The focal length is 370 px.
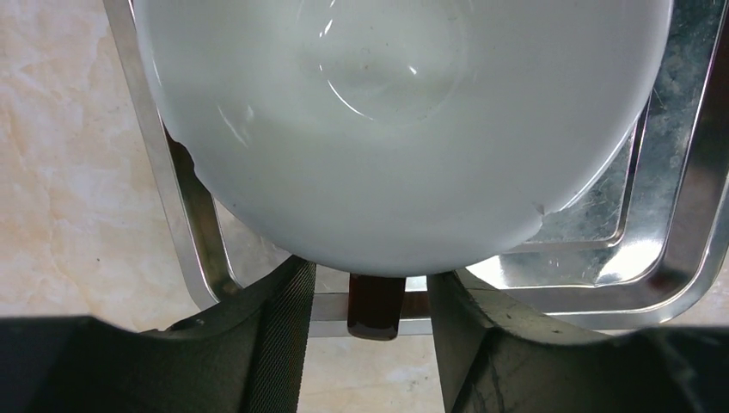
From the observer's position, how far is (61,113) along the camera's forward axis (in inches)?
6.77

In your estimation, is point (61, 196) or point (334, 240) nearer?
point (334, 240)

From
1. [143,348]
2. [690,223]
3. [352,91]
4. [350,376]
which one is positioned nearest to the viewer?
[143,348]

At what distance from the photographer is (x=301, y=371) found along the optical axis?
11.9 centimetres

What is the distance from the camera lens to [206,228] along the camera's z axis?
0.19 metres

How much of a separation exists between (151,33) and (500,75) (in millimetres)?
101

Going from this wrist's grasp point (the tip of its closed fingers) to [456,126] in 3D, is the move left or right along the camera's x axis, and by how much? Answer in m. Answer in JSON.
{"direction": "right", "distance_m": 0.028}

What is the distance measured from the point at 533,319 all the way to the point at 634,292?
0.15 meters

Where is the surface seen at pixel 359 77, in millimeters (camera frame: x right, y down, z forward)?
(-4, -46, 131)

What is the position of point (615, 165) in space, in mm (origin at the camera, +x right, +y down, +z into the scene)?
(111, -18, 167)

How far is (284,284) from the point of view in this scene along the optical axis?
0.330ft

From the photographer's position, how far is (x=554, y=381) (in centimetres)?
5.2

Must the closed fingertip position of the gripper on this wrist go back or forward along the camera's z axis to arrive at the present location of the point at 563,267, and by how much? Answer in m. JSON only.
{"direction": "forward", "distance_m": 0.037}

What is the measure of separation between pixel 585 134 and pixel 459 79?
46 millimetres

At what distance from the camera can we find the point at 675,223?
17.5 cm

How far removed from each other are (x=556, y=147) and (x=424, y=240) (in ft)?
0.14

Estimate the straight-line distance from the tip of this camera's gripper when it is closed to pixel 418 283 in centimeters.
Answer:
6.0

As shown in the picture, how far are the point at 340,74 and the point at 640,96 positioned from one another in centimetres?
9.0

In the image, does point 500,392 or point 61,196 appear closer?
point 500,392

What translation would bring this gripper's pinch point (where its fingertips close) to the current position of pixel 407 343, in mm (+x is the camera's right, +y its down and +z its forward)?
(21, 58, 60)

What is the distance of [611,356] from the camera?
0.04 metres

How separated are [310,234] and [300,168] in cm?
2.1

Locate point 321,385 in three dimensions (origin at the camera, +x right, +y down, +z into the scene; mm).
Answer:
(-30, 109, 224)

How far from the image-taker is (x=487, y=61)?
4.70 inches

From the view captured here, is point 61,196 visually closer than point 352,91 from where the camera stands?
No

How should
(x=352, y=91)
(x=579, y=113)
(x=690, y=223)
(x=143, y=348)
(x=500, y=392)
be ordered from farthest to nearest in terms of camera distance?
(x=690, y=223) → (x=352, y=91) → (x=579, y=113) → (x=500, y=392) → (x=143, y=348)

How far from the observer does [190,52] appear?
10.4cm
